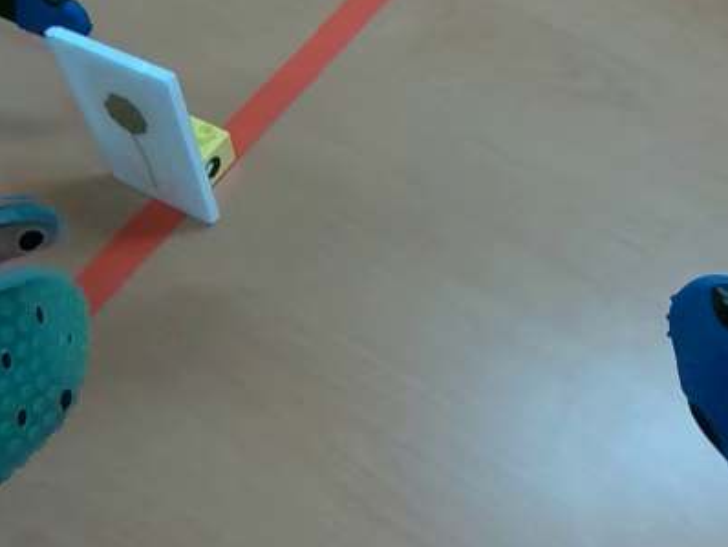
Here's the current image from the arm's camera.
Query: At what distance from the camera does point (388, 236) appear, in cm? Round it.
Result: 34 cm
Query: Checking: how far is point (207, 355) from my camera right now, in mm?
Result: 311 mm
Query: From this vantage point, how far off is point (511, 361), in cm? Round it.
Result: 30 cm
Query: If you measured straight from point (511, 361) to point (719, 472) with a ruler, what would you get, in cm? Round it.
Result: 10 cm
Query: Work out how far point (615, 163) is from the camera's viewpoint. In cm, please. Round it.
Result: 35 cm
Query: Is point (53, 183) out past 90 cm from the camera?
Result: no
